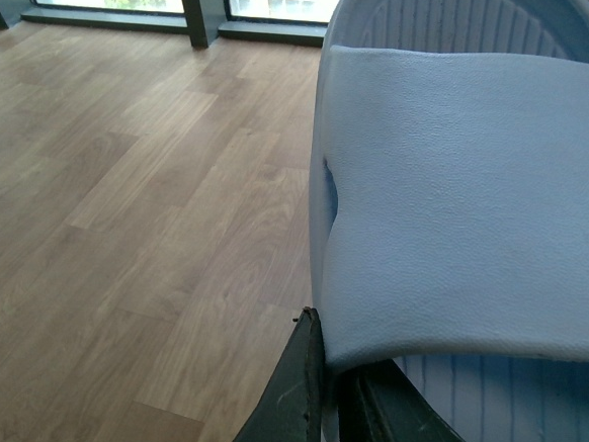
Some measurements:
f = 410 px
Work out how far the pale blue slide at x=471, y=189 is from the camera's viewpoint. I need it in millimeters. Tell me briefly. 78 mm, roughly.
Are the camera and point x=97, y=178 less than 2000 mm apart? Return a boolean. True
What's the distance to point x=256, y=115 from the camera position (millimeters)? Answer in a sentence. I'd say 1041 mm.
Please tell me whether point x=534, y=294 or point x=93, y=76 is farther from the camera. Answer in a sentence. It's point x=93, y=76.
